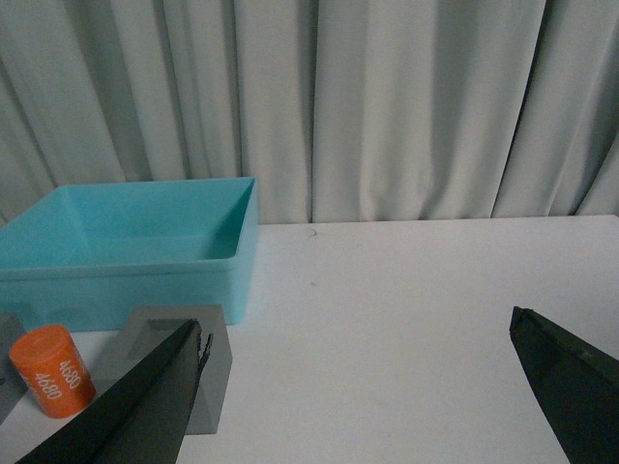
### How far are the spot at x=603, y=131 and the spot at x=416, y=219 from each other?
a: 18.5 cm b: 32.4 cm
b: 32.4 cm

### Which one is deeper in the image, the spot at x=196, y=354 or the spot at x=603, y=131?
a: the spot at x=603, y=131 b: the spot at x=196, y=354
a: the spot at x=603, y=131

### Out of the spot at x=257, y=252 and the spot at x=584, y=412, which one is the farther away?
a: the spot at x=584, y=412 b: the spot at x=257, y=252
b: the spot at x=257, y=252

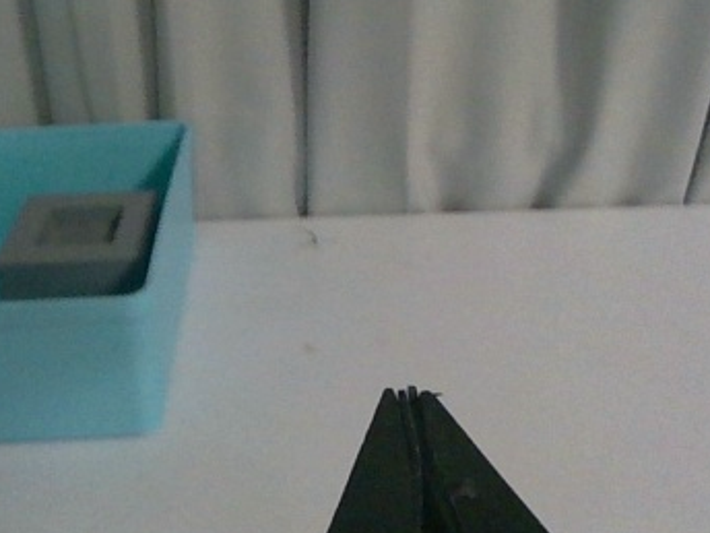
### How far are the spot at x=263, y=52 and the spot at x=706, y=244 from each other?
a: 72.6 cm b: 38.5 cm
b: 38.5 cm

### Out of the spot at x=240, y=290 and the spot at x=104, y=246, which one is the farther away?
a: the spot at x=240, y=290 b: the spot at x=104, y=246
a: the spot at x=240, y=290

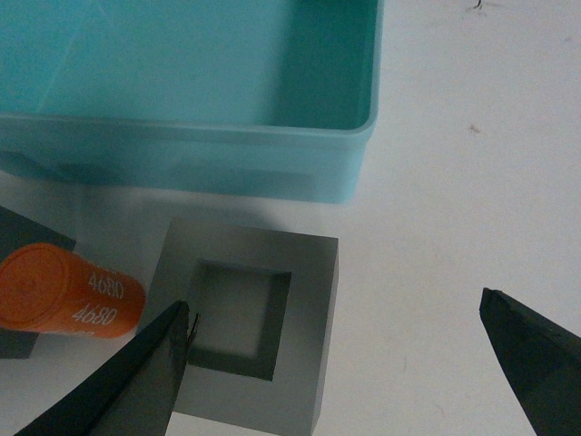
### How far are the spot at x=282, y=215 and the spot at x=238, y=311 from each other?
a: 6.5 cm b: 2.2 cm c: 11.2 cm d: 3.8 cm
c: 11.2 cm

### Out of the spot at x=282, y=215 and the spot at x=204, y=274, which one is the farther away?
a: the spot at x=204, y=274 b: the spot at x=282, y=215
b: the spot at x=282, y=215

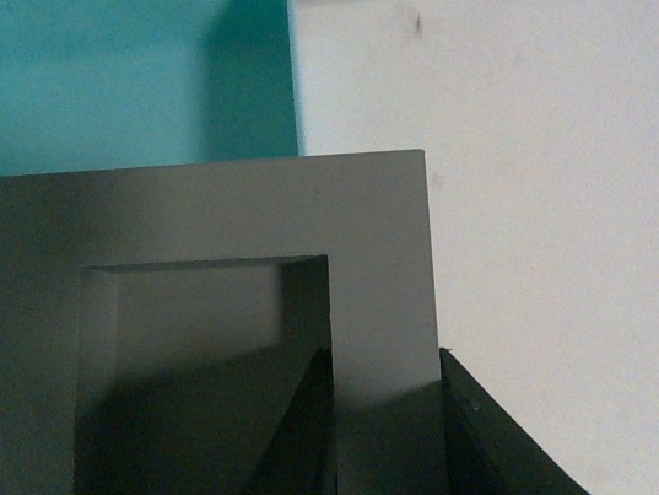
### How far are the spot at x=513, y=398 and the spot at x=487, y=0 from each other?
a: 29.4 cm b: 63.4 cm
a: 29.4 cm

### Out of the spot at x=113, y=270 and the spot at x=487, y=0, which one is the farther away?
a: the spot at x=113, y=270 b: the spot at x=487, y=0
b: the spot at x=487, y=0

